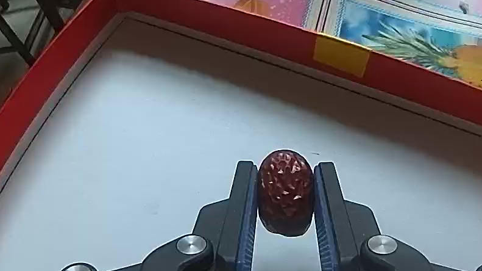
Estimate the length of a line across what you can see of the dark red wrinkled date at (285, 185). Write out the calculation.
True size ≈ 2.8 cm
Edges: (285, 149), (285, 235)
Size in pixels = 235 - 149 = 86 px
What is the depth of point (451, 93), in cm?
15.3
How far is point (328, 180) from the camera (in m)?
0.11
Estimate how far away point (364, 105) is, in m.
0.18
